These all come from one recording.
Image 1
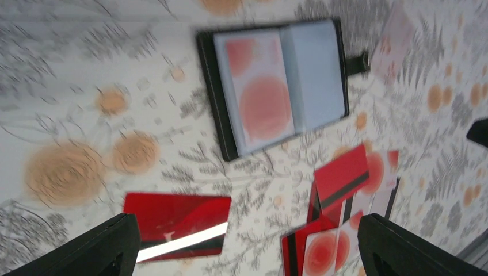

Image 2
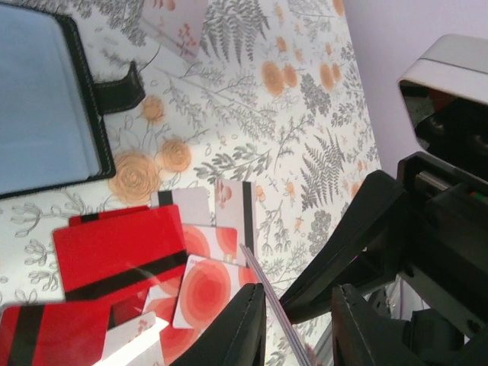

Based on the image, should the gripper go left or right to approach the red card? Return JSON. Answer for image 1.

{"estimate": "left"}

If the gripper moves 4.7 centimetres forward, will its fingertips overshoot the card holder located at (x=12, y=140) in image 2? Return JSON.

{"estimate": false}

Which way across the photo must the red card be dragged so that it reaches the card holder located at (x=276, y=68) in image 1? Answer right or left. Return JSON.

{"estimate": "right"}

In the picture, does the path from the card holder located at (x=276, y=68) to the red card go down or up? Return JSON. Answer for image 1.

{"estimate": "down"}

